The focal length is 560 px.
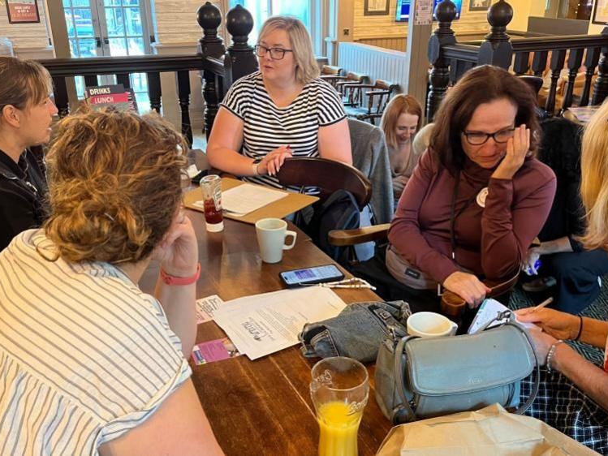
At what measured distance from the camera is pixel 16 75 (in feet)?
5.77

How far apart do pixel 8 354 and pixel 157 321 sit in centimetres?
19

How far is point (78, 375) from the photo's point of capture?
0.71m

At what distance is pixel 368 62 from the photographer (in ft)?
21.9

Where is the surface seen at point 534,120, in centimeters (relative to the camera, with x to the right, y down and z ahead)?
(74, -34, 179)

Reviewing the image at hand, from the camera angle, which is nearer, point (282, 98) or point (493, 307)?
point (493, 307)

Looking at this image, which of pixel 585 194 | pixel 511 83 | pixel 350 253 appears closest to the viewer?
pixel 585 194

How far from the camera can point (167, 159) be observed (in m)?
0.86

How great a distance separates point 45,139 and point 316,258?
1.02m

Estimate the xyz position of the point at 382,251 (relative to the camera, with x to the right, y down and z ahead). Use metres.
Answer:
(0.30, 0.09, 2.15)

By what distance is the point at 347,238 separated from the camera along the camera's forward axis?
1.91 meters

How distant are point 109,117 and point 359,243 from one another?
1.20m

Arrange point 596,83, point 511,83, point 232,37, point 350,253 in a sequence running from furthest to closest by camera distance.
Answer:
1. point 596,83
2. point 232,37
3. point 350,253
4. point 511,83

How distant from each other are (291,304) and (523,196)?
2.92 feet

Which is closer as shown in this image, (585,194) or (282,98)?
(585,194)

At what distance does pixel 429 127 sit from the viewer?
2681mm

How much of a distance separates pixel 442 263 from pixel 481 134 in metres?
0.42

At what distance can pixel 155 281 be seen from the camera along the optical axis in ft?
4.67

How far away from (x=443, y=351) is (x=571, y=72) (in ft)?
9.88

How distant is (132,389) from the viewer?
0.72 m

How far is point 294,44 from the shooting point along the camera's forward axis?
229cm

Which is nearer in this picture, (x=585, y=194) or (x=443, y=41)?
(x=585, y=194)

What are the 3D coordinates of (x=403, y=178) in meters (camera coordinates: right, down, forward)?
(0.58, -0.28, 3.23)
